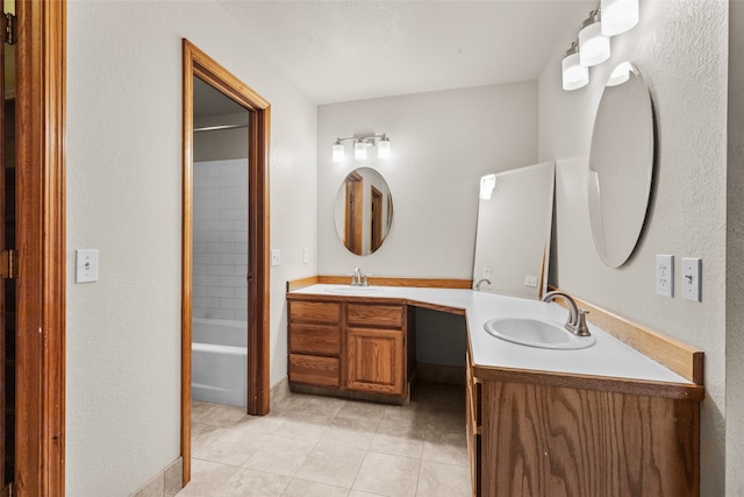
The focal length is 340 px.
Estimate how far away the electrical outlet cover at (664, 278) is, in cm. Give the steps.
Edges: (664, 254), (664, 296)
True size: about 13.1 cm
Apparent size = 296 - 254 = 42 px
Distance = focal length * true size / apparent size = 340 * 13.1 / 42 = 106.0 cm
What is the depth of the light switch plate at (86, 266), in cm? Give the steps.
Edges: (86, 249), (86, 283)
True size: about 12.1 cm
Apparent size = 283 - 249 = 34 px
Distance = focal length * true size / apparent size = 340 * 12.1 / 34 = 121.0 cm
